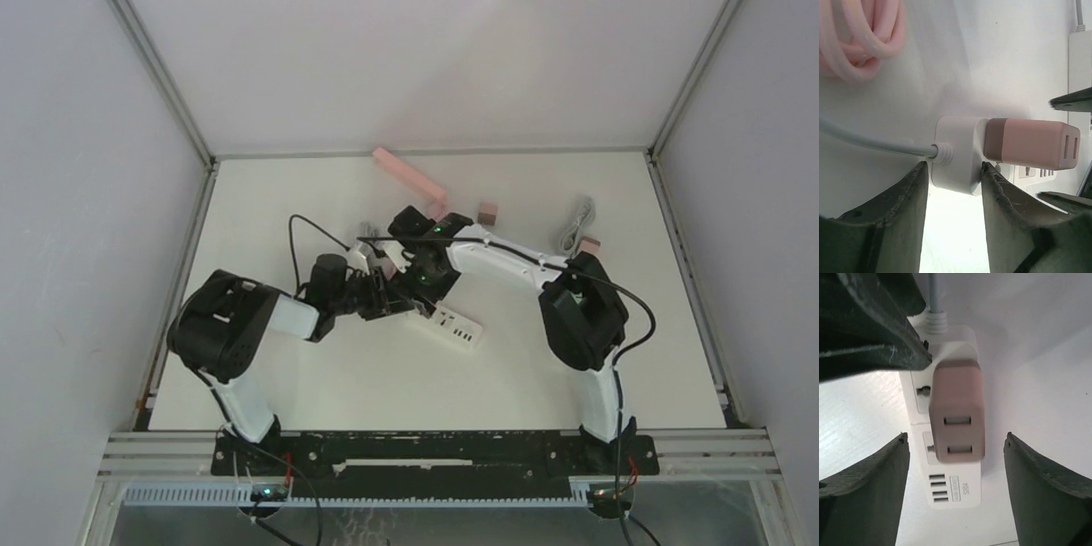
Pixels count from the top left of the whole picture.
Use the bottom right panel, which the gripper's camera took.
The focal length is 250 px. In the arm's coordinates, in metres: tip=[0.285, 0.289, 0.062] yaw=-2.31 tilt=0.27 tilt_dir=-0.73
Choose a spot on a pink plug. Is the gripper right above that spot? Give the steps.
Pink plug: pixel (958, 412)
Where the gripper would land: (957, 393)
Error right in the picture ~ 0.000 m
Error up in the picture ~ 0.037 m (as if seen from straight overhead; perspective puts the point's pixel below the landing spot)
Picture right, in the arm's axes = (cos(yaw), sin(yaw)) = (cos(-2.31), sin(-2.31)) = (-0.674, -0.739)
Picture up, in the arm's axes = (-sin(yaw), cos(yaw)) = (0.739, -0.674)
Move = error right * picture right + error up * picture up = 0.000 * (-0.674, -0.739) + 0.037 * (0.739, -0.674) = (0.027, -0.025) m
Target = tip + move = (0.285, 0.289) + (0.027, -0.025) = (0.312, 0.264) m
Length of the move = sqrt(0.027**2 + (-0.025)**2) = 0.037 m
Lined up (within 0.02 m)? 0.037 >= 0.02, so no
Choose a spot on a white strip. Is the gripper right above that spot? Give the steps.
White strip: pixel (955, 492)
Where the gripper would land: (957, 393)
Error right in the picture ~ -0.002 m
Error up in the picture ~ -0.081 m
Picture right, in the arm's axes = (cos(yaw), sin(yaw)) = (cos(-2.31), sin(-2.31)) = (-0.674, -0.739)
Picture up, in the arm's axes = (-sin(yaw), cos(yaw)) = (0.739, -0.674)
Move = error right * picture right + error up * picture up = -0.002 * (-0.674, -0.739) + (-0.081) * (0.739, -0.674) = (-0.059, 0.056) m
Target = tip + move = (0.285, 0.289) + (-0.059, 0.056) = (0.226, 0.345) m
Length of the move = sqrt((-0.059)**2 + 0.056**2) = 0.081 m
Lined up (within 0.02 m)? 0.081 >= 0.02, so no
